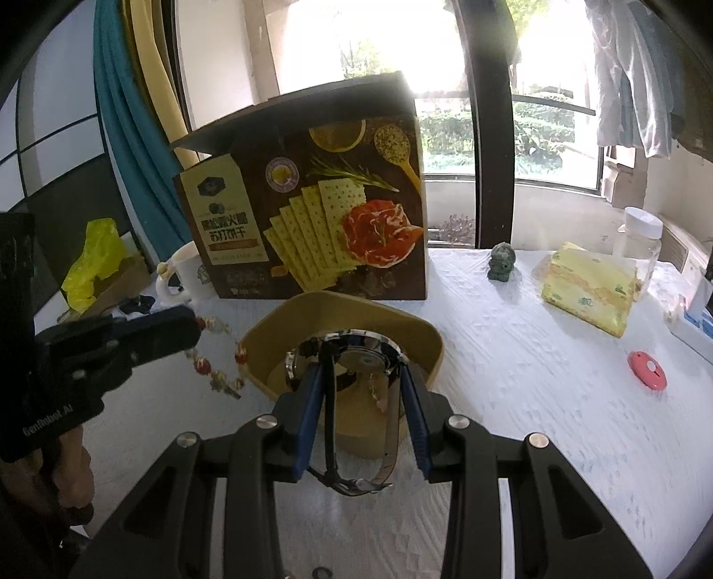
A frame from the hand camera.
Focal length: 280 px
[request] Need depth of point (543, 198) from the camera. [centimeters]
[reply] 151.9cm.
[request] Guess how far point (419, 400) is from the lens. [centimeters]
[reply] 9.1cm.
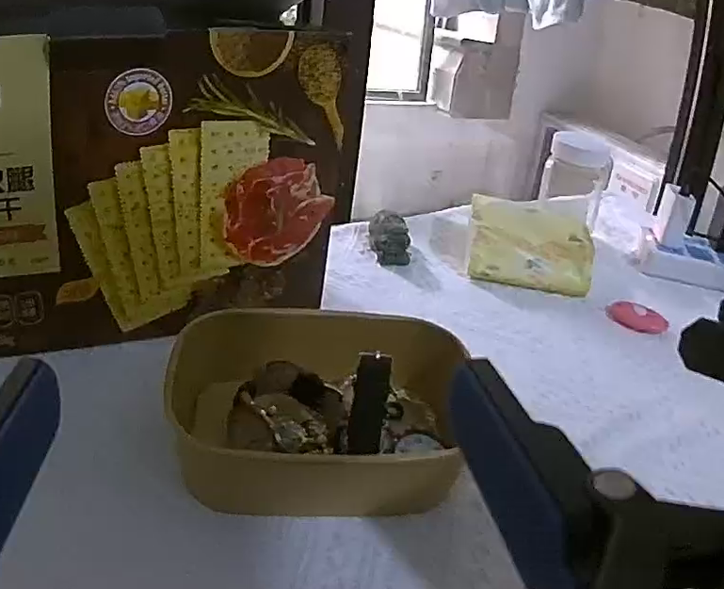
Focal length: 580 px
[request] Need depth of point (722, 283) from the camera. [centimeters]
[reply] 55.1cm.
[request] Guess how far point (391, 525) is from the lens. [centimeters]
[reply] 29.0cm.
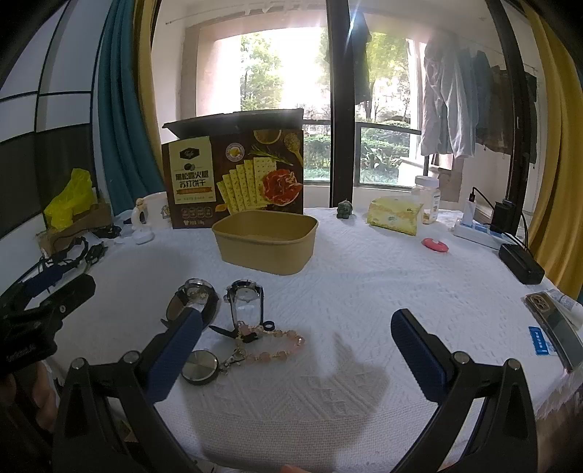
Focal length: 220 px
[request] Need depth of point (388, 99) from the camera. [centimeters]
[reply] 192.7cm.
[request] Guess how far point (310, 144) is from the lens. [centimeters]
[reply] 212.9cm.
